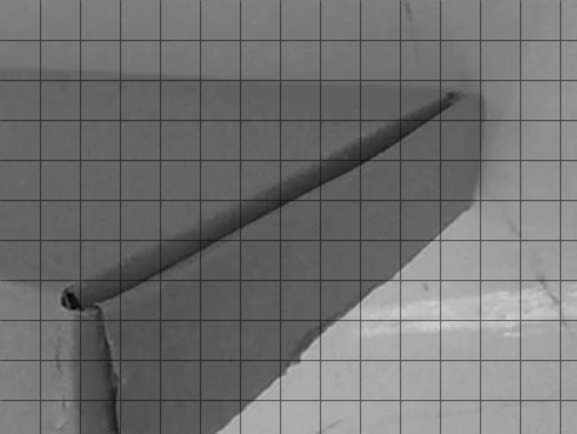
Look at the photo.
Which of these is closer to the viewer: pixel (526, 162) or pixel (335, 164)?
Pixel (335, 164) is the nearer one.

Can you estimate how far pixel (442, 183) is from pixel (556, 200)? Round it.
Estimated: 3 cm.

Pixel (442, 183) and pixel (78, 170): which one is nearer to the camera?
Pixel (78, 170) is closer.

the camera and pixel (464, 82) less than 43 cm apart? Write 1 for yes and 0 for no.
1

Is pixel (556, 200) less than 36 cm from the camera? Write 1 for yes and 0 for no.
1

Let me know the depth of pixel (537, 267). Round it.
The depth is 21 cm.

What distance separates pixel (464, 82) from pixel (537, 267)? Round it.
I get 5 cm.

